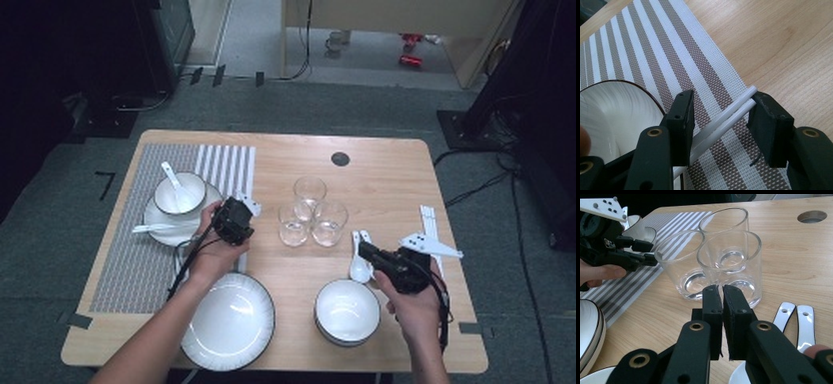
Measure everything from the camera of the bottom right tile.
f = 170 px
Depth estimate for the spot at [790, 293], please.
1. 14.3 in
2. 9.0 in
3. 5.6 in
2
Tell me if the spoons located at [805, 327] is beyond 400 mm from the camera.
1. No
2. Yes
1
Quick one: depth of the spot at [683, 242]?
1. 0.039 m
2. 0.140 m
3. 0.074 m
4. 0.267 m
4
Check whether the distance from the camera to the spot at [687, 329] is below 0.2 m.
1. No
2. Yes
2
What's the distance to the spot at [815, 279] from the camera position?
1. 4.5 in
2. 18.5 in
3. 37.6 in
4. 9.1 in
4
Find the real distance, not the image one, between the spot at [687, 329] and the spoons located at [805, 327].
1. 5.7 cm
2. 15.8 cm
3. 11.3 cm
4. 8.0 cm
2
